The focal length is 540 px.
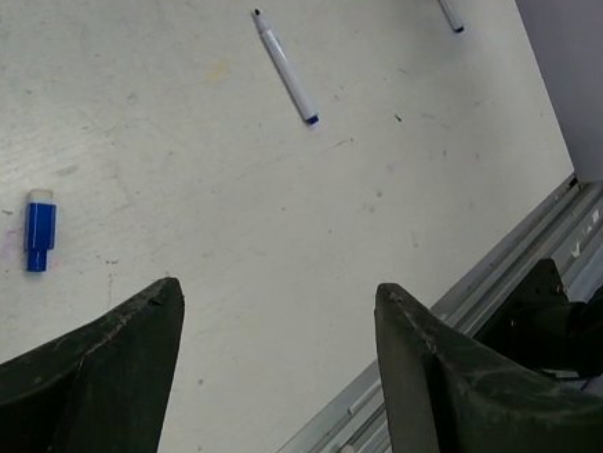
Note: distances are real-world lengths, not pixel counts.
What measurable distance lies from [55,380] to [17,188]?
0.721 feet

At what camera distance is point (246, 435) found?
330mm

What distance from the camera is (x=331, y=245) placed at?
15.49 inches

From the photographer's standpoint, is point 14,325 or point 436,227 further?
point 436,227

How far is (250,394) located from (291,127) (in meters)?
0.183

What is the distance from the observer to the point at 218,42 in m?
0.356

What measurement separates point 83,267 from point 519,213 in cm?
44.0

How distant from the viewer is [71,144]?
0.288m

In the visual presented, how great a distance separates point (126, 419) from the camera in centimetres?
10.3

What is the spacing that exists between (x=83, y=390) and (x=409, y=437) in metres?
0.059

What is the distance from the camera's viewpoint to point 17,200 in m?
0.267

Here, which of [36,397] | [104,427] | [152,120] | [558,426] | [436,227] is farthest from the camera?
[436,227]

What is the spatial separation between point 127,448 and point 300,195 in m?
0.286

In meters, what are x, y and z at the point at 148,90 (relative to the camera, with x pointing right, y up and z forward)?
(-0.091, 0.080, 0.320)

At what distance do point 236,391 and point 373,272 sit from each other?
14.4 centimetres

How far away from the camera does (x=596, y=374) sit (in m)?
0.438

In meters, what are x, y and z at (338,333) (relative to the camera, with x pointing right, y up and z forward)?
(0.027, -0.077, 0.387)

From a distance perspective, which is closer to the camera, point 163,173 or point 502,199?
point 163,173

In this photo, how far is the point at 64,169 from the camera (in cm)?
28.4

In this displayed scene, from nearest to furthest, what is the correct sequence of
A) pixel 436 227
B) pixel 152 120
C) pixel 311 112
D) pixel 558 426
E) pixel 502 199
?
1. pixel 558 426
2. pixel 152 120
3. pixel 311 112
4. pixel 436 227
5. pixel 502 199

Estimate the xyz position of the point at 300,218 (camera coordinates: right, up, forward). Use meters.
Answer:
(-0.001, 0.005, 0.379)

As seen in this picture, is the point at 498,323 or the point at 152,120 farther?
the point at 498,323

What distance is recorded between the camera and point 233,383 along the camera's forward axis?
329 millimetres
